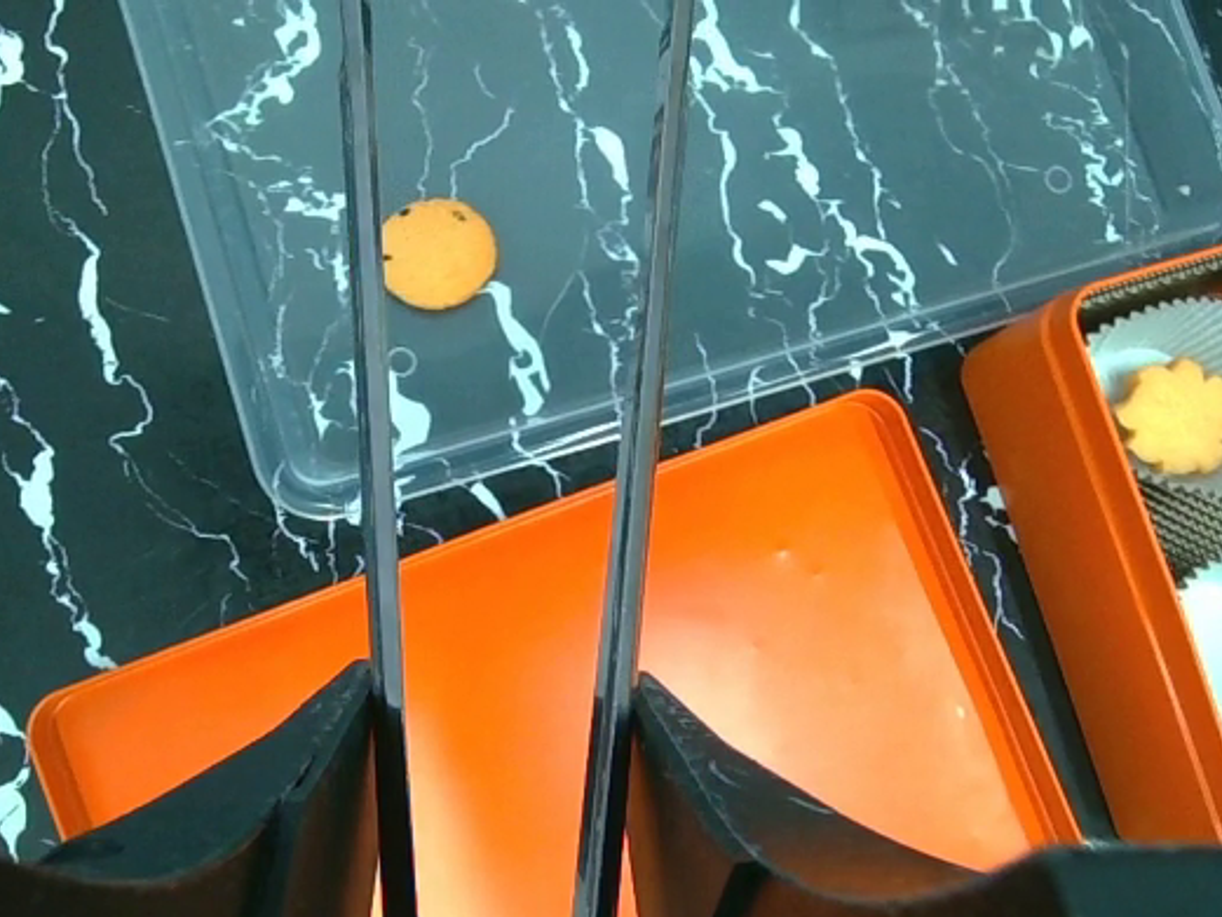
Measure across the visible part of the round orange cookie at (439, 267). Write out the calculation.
Real size ~ 4.0 cm
Edge pixels: (439, 200), (439, 308)
Apparent size = 308 - 200 = 108 px
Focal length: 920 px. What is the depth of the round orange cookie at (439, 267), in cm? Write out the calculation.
Depth = focal length * real size / apparent size = 920 * 4.0 / 108 = 34.1 cm
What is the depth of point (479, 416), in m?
0.330
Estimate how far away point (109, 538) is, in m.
0.318
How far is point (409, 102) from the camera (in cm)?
34.0
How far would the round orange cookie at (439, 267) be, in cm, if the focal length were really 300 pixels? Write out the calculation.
Depth = focal length * real size / apparent size = 300 * 4.0 / 108 = 11.1 cm
